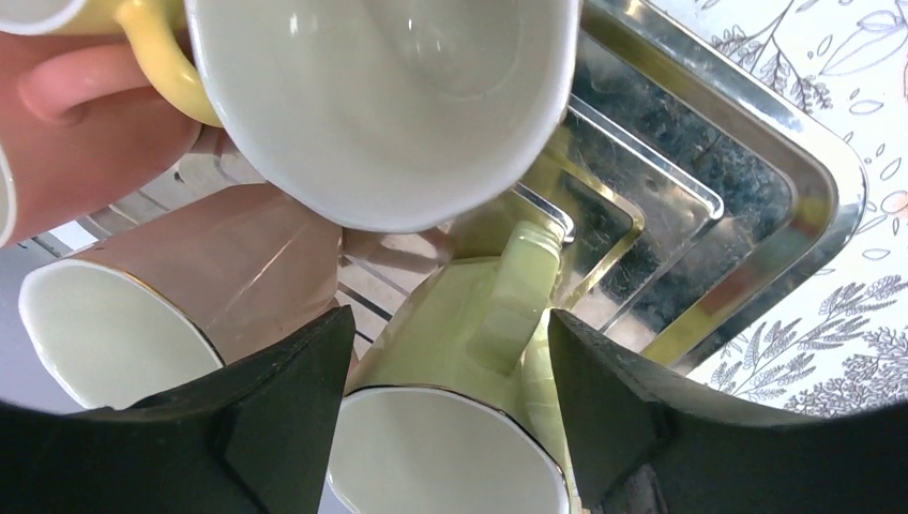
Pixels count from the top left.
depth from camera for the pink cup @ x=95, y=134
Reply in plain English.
Somewhere near 167 mm.
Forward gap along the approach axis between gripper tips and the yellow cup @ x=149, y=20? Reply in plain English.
44 mm forward.
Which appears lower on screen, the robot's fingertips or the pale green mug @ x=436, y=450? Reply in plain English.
In the image, the pale green mug @ x=436, y=450 appears lower than the robot's fingertips.
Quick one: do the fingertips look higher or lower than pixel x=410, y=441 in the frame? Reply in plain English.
In the frame, the fingertips appear higher than pixel x=410, y=441.
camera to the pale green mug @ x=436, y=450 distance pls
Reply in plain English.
Its depth is about 165 mm.
